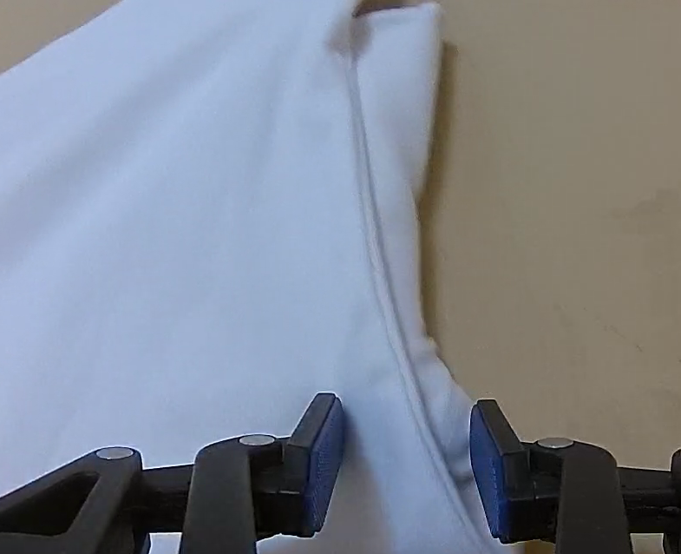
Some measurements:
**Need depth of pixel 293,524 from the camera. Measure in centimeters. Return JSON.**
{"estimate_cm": 10.1}

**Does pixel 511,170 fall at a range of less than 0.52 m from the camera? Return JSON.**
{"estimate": true}

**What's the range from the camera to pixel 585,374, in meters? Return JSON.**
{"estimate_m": 0.191}

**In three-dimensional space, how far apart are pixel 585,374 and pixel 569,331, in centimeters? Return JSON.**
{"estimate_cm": 1.5}

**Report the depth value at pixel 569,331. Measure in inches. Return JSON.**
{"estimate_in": 7.8}

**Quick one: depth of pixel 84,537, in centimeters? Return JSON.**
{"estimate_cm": 7.2}

